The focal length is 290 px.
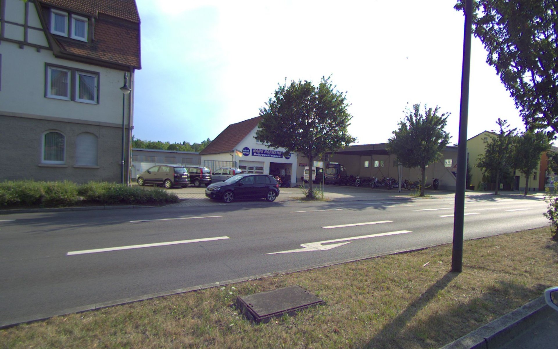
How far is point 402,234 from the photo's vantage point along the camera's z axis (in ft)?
23.9

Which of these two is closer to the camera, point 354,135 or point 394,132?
point 354,135

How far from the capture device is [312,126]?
17.7 m

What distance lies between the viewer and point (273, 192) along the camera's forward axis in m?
16.3

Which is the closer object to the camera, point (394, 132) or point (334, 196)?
point (334, 196)

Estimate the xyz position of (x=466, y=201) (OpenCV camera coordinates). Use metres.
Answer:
(12.09, 1.55, 18.69)

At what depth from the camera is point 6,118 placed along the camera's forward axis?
12693 millimetres

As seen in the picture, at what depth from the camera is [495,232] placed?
7.37m

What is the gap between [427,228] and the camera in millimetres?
8338

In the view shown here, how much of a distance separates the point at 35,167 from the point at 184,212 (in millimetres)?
8439

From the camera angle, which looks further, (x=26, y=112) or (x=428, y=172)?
(x=428, y=172)

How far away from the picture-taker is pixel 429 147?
24.6 metres

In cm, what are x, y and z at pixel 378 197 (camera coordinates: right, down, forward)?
(666, 140, 1962)

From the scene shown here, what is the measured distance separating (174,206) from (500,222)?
1237 centimetres

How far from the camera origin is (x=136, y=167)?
41720 mm

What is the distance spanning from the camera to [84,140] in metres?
14.4

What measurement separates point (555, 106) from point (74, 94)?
18.1 metres

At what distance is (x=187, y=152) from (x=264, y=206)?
42.2 m

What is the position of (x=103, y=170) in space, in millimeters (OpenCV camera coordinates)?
(-9186, -307, 14770)

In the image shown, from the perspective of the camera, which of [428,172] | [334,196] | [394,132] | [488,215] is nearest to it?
[488,215]

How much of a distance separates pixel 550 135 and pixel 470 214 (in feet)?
18.2

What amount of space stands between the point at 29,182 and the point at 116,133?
4744 mm

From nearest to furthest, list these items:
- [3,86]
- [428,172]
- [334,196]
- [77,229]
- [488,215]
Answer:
[77,229], [488,215], [3,86], [334,196], [428,172]
